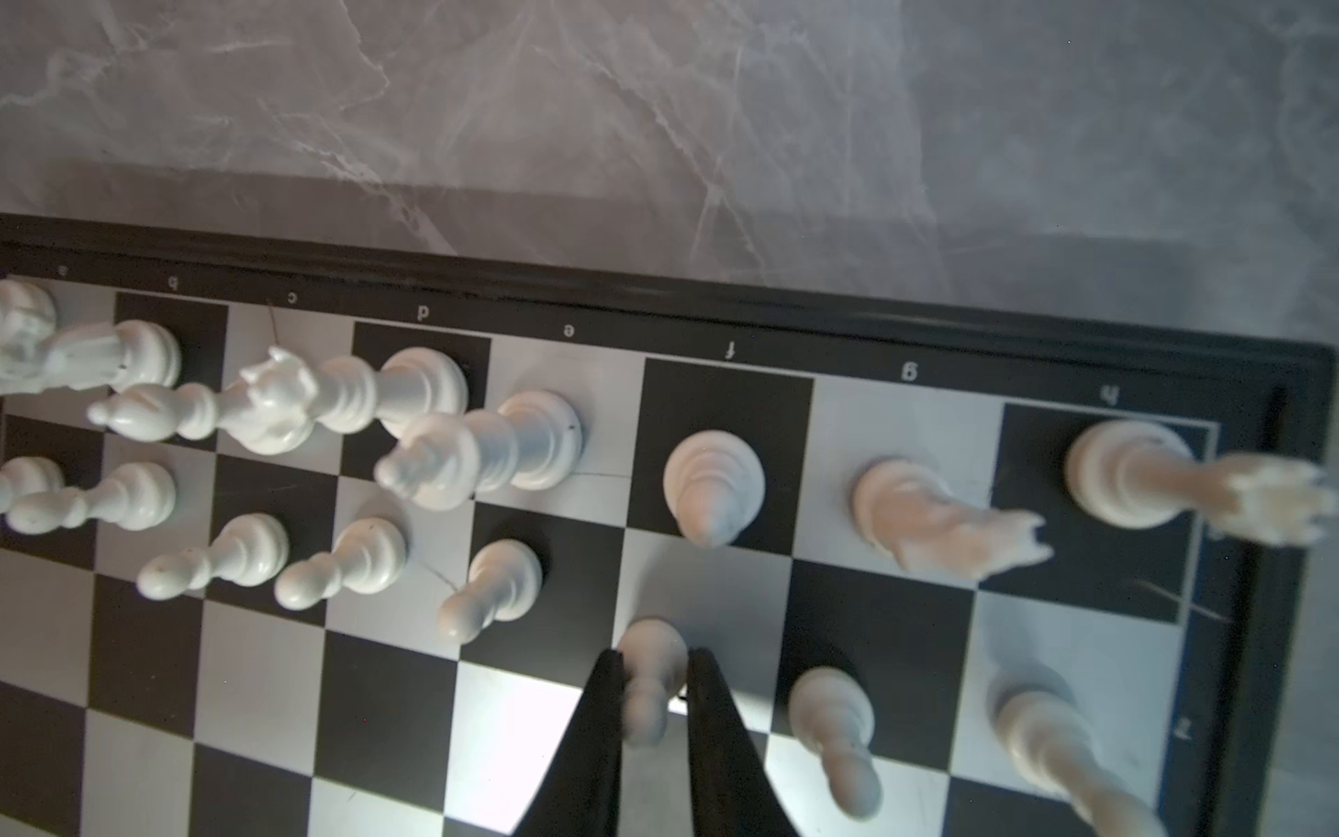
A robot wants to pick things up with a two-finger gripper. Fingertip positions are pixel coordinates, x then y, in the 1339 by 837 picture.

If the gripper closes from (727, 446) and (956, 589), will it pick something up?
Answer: No

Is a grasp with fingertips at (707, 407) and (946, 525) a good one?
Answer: No

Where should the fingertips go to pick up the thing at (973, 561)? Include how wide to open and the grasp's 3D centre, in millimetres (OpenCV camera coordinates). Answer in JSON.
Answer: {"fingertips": [[882, 418], [946, 594]], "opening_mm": 32, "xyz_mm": [48, 18, 86]}

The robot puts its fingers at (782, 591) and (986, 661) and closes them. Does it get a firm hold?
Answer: No

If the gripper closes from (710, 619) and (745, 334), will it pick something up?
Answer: Yes

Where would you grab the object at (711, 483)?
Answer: [[643, 575], [791, 382]]

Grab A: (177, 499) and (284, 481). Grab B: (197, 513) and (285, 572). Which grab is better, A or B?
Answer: B

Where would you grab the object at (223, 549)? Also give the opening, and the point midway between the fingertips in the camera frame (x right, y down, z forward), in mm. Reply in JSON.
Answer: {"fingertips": [[239, 472], [253, 634]], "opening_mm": 36, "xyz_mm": [-96, 33, 111]}

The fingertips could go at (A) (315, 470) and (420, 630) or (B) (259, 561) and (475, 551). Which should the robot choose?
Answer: A

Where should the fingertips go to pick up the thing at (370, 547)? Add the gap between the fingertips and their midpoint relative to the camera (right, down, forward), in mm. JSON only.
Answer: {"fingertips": [[319, 629], [414, 483]], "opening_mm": 41, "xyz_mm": [-65, 32, 106]}

